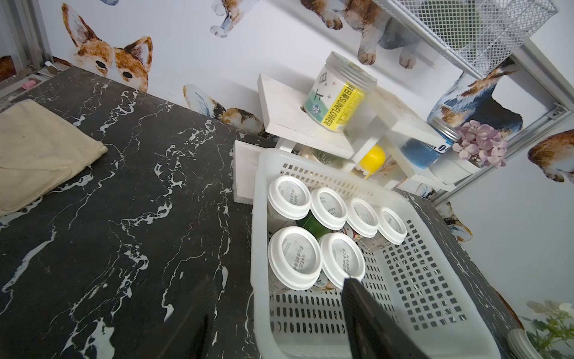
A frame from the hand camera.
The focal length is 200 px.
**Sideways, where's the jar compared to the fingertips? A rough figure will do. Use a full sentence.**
The lateral shift required before the jaws line up with the jar is 9cm to the right.

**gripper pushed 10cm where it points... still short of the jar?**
yep

